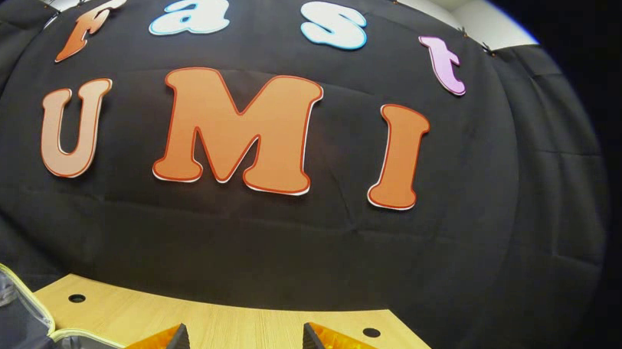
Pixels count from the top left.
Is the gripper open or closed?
The gripper is open, with a clear gap between its two fingers.
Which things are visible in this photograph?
The photograph shows colourful cut-out letters on a black cloth, a pale wooden table, part of a grey item with pale yellow edging, and the orange and dark tips of a gripper.
How far back from the lens is the spot at pixel [82, 281]? Answer in a sentence.
The spot at pixel [82, 281] lies at roughly 0.43 m from the camera.
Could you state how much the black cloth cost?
The price of the black cloth cannot be determined from the photograph.
